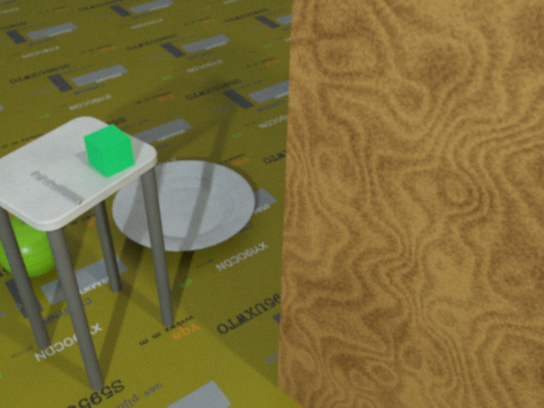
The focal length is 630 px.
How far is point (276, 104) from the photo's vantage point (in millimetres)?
850

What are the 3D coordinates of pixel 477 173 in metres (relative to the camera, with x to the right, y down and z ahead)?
(0.093, -0.014, 0.285)

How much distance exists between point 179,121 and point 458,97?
58.1 centimetres

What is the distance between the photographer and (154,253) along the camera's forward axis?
0.498 metres

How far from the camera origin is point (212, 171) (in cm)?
70.9

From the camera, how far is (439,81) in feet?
0.898

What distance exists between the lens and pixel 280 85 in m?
0.889

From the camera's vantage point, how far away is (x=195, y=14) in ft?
3.523

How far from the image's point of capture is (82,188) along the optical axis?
0.410 m

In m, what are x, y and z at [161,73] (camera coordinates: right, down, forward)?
(-0.160, -0.189, 0.910)

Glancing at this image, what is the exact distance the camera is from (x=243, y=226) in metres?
0.634

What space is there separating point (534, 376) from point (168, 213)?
0.427m

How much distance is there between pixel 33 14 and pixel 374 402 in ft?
2.989

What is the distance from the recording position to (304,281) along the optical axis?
0.412 m

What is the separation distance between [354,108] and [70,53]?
0.753 meters

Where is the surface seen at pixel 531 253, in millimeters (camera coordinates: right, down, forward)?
(118, 23, 288)

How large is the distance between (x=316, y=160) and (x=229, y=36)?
2.336 feet

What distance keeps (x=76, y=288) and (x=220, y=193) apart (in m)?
0.279
